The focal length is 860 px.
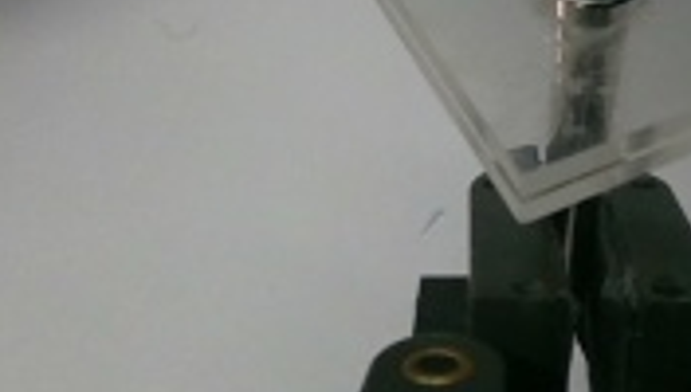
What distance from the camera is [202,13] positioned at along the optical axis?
22.9 cm

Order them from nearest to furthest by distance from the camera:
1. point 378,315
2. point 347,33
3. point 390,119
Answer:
point 378,315
point 390,119
point 347,33

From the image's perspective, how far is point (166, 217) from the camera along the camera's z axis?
0.193 meters

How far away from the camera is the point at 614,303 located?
0.250ft

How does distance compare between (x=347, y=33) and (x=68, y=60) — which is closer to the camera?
(x=347, y=33)

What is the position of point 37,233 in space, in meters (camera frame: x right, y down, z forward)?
(-0.067, 0.008, 0.205)

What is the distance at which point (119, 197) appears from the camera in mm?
201

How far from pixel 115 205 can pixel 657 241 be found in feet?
0.477

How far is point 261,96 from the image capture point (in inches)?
7.99

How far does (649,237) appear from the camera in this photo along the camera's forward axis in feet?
0.260

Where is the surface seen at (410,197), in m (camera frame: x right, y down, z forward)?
(0.013, 0.000, 0.170)

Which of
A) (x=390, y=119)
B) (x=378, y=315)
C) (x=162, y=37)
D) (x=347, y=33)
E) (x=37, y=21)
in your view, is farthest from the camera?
(x=37, y=21)

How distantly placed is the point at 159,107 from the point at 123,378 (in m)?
0.070

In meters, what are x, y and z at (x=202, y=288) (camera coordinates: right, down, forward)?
(-0.028, 0.018, 0.177)

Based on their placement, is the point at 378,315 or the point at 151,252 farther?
the point at 151,252

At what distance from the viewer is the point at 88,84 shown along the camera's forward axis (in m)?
0.229

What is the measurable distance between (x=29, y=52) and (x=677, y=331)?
0.710 feet

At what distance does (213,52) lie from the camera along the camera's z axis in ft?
0.717

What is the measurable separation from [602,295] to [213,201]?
12.1cm

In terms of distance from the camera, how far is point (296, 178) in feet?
0.605

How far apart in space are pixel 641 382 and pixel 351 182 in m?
0.111

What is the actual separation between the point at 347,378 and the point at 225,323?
3.0 centimetres
